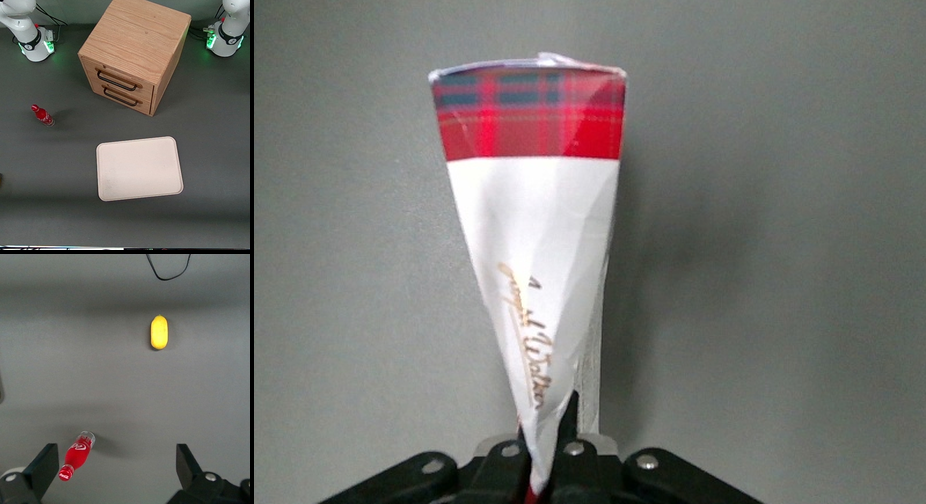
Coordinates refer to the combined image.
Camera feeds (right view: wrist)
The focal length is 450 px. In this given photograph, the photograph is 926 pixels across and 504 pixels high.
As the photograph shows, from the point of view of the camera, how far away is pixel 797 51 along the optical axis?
0.25 meters

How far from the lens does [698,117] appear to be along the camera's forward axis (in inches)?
9.90

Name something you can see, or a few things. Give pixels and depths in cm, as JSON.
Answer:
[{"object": "red cookie box", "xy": [533, 227], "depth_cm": 11.0}]

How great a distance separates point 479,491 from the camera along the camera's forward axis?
0.302ft

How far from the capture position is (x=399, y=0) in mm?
234

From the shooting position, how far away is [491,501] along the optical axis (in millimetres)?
87

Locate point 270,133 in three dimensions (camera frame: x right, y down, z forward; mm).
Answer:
(-169, -63, 236)

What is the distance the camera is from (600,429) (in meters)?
0.27

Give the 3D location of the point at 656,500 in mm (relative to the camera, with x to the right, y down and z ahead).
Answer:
(15, 55, 98)

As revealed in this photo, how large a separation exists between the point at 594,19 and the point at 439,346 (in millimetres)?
198

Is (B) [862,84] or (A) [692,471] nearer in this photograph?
(A) [692,471]

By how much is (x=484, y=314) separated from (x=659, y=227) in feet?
0.36

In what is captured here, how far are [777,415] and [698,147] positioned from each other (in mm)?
171

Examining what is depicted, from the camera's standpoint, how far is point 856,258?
0.27 metres

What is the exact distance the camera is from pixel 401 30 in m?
0.23

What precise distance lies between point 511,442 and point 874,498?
0.946 ft

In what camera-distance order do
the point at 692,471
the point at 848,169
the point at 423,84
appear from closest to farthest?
the point at 692,471 < the point at 423,84 < the point at 848,169

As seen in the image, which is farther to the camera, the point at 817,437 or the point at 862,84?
the point at 817,437
